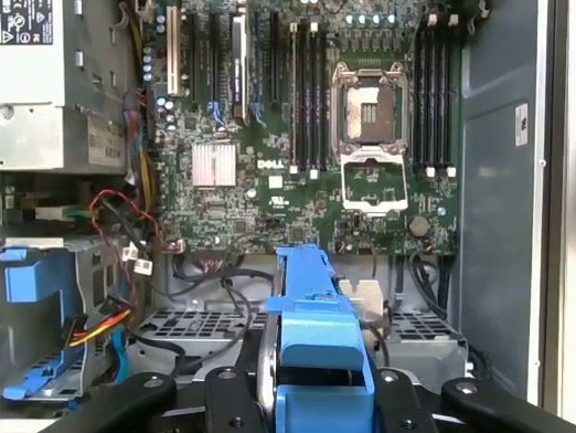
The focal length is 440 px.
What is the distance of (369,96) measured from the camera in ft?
1.464

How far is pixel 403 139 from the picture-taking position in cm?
45.2

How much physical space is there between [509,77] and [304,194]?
0.682 ft

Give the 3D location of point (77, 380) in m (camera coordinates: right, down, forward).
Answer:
(-0.172, 0.134, 0.347)

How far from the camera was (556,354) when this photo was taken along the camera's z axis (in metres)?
0.314

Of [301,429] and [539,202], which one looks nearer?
[301,429]

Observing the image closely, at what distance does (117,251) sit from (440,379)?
0.998ft

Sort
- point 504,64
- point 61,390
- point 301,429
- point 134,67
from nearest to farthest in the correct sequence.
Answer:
point 301,429
point 61,390
point 504,64
point 134,67

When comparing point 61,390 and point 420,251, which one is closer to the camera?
point 61,390

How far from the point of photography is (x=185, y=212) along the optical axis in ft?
1.482

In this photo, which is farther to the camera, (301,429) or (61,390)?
(61,390)

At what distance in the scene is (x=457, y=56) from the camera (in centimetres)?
45.0

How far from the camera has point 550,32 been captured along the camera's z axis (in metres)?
0.313

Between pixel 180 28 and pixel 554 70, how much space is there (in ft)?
1.092

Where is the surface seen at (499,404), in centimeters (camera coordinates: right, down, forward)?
(5.1, 4.5, 10.6)

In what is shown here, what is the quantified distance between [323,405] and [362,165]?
37.0 cm

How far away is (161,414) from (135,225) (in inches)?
12.72

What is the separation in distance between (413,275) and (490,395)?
380mm

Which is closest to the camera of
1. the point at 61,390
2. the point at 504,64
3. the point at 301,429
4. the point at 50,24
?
the point at 301,429

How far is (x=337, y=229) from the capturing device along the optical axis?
17.98 inches

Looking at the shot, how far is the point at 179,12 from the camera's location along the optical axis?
43.4cm

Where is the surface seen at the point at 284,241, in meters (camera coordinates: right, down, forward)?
(-0.004, 0.026, 0.455)

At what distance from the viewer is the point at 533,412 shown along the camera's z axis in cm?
10.2
